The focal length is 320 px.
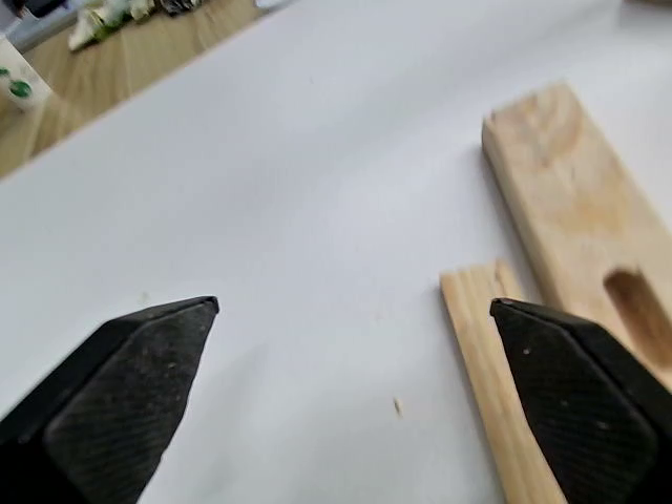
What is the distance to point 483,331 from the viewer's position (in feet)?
0.407

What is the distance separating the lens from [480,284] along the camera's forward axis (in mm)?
133

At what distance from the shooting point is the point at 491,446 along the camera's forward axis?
0.350 feet

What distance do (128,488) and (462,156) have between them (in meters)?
0.183

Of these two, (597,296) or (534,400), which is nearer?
(534,400)

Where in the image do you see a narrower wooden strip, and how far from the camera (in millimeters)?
(488, 358), 117 millimeters

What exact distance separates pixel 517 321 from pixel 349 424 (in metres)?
0.077

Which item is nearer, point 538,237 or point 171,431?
point 171,431

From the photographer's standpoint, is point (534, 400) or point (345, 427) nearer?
point (534, 400)

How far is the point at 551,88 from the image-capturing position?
0.519 ft

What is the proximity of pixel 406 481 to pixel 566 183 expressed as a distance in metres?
0.135

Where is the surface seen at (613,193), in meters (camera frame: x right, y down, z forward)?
(0.108, -0.034, 0.128)

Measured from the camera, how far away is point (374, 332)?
5.55 inches

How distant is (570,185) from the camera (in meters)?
0.134

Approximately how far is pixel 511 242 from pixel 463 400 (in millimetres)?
73

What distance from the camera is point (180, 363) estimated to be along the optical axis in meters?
0.079

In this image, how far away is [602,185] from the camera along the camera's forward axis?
0.131 m

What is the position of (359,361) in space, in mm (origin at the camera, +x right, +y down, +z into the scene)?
(6, 37, 137)
